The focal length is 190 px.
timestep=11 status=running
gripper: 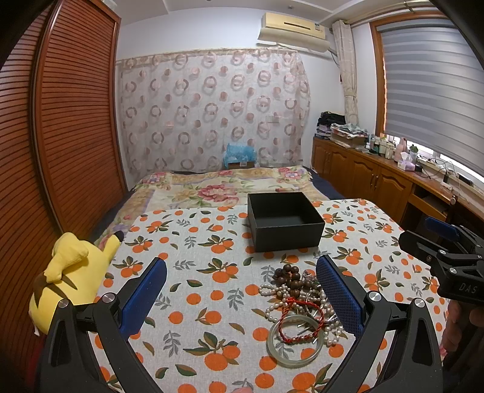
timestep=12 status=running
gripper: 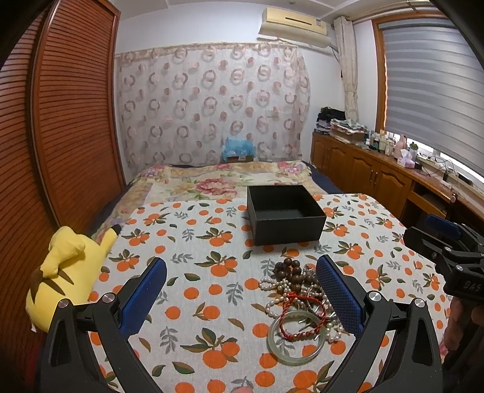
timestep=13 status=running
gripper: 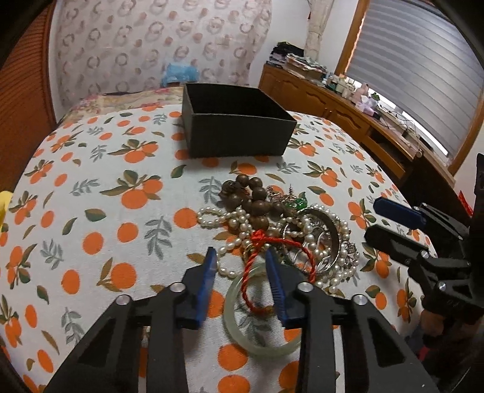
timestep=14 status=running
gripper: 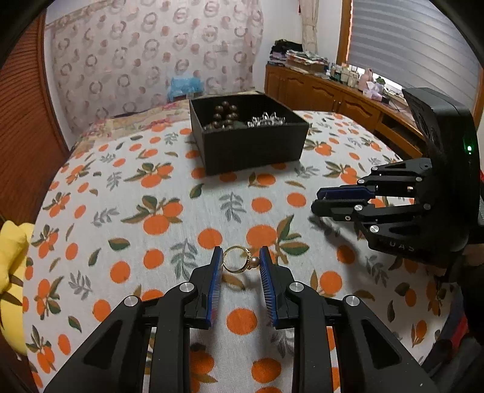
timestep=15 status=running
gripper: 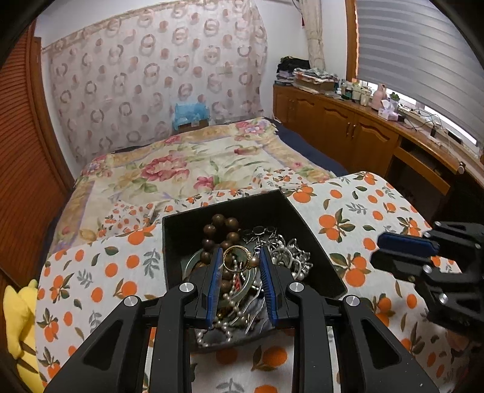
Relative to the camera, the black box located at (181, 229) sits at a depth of 18.3 cm.
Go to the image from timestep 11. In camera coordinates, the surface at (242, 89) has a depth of 183.6 cm.
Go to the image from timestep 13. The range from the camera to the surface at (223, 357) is 9.2 cm.
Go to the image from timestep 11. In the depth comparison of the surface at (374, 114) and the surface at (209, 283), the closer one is the surface at (209, 283).
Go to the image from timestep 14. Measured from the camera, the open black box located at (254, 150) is 20.3 cm away.
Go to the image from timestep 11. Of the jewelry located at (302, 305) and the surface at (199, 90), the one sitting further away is the surface at (199, 90).
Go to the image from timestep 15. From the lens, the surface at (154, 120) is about 161.0 cm away.
